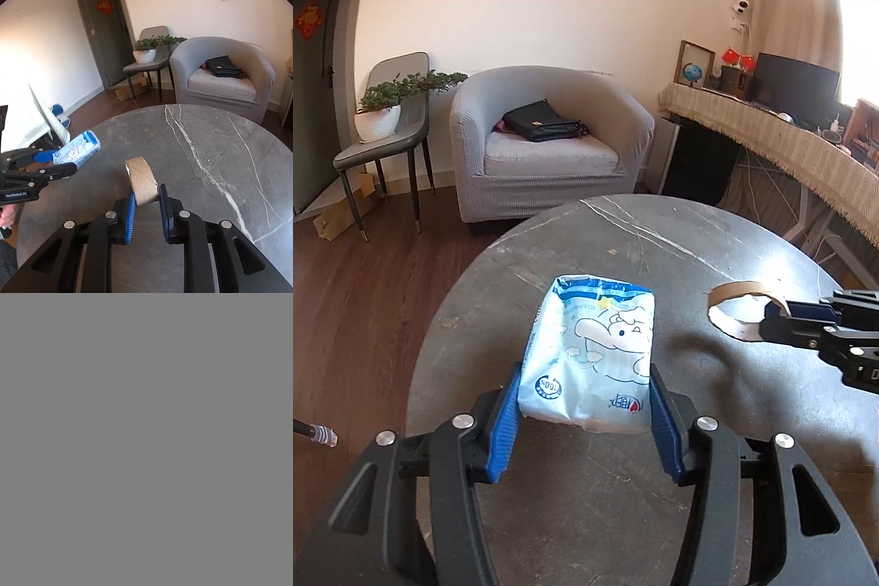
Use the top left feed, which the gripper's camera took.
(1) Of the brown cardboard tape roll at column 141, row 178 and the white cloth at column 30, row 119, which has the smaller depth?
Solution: the brown cardboard tape roll
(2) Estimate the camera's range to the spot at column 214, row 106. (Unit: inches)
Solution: approximately 33.2 inches
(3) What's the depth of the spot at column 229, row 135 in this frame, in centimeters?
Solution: approximately 19.0 centimeters
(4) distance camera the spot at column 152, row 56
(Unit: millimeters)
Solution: approximately 1150 millimeters
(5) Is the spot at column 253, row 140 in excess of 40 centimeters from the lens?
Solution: nope
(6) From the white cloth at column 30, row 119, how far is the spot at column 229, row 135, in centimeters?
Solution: approximately 74.3 centimeters
